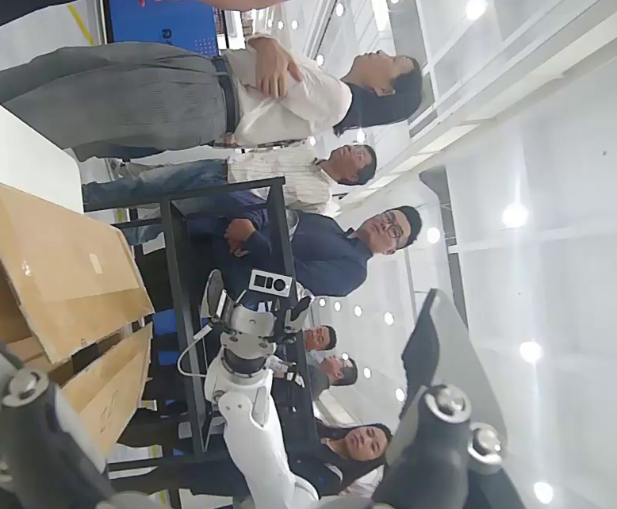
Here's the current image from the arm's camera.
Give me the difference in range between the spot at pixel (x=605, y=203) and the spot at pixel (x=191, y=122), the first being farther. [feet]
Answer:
Around 12.0 ft
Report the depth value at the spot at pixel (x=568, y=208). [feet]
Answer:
Around 16.5 ft
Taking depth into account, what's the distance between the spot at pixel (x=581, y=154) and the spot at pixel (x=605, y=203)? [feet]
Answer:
Around 2.1 ft
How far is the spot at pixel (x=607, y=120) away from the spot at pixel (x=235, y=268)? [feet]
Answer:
Around 16.7 ft
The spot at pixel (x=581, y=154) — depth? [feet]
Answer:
Around 16.2 ft
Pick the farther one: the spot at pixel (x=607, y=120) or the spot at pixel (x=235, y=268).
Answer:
The spot at pixel (x=607, y=120)
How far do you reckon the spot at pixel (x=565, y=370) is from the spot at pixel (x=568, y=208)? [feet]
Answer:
Around 6.4 ft
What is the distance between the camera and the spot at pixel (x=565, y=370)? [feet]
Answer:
Around 16.2 ft
